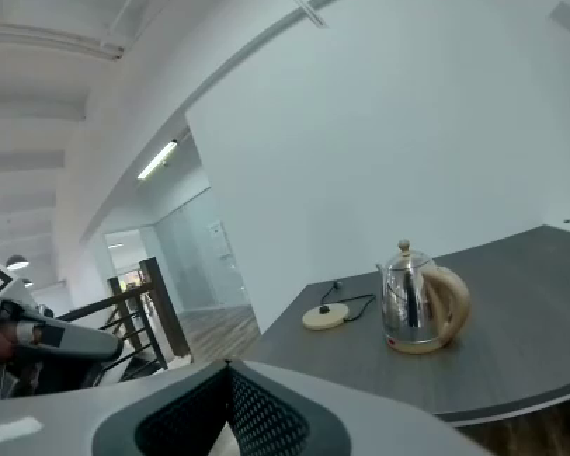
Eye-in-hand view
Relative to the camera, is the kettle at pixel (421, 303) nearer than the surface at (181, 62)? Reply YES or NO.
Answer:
YES
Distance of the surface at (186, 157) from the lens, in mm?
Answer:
I'd estimate 3794 mm.
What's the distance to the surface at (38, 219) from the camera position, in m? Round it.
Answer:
3.09 m.
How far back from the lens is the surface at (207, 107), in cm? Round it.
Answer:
I'd say 128 cm.
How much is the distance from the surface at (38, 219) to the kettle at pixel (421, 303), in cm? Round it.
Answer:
Straight line: 676 cm.
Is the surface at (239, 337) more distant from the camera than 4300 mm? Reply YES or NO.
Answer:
NO
